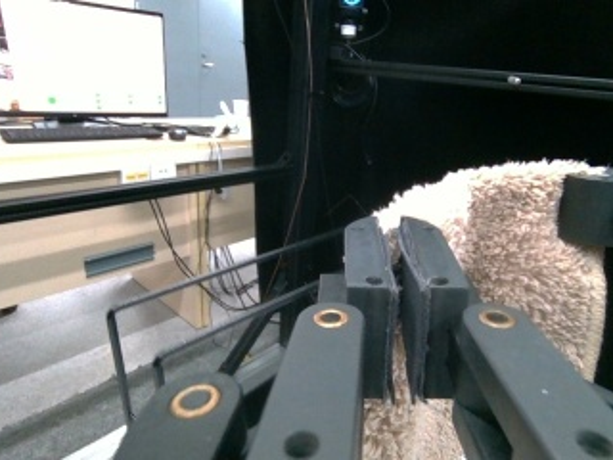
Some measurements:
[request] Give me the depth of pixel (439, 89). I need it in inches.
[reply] 43.3 in
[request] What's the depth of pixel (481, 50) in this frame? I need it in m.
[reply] 0.972 m
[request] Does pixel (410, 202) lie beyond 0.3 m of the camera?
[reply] no
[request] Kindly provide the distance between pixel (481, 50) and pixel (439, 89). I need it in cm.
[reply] 15.2 cm
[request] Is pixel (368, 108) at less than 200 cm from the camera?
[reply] yes
